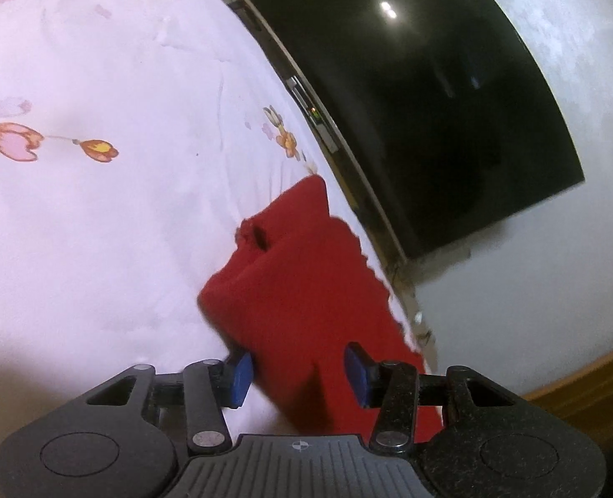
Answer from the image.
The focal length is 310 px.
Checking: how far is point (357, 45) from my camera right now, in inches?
31.0 in.

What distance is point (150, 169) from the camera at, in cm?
13.4 cm.

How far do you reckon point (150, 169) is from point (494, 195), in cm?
94.0 cm.

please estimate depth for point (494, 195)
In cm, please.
81.7 cm.

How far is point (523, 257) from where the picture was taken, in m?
1.075 m.

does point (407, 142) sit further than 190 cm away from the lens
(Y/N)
N.

